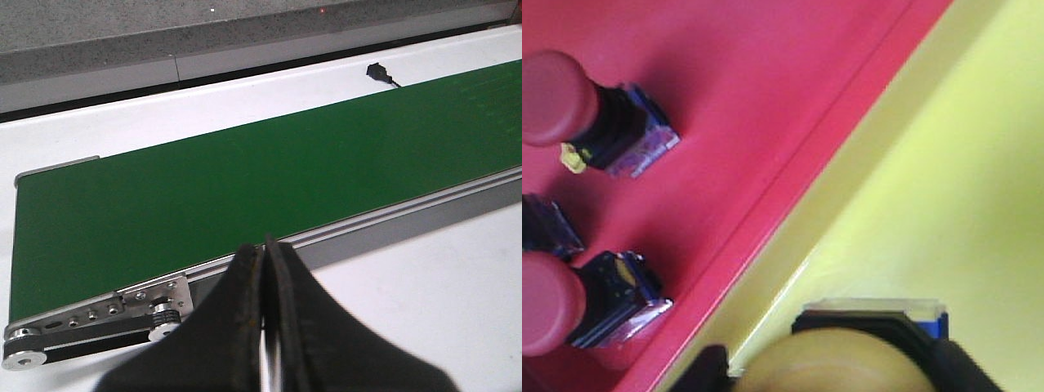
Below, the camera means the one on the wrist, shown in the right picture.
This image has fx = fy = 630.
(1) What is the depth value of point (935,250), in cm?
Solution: 28.0 cm
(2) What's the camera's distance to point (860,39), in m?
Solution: 0.302 m
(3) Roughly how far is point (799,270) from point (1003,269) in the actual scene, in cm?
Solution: 9.3 cm
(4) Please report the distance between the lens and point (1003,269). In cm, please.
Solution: 27.0 cm
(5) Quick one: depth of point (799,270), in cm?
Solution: 29.7 cm
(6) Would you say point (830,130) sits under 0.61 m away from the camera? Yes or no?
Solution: yes
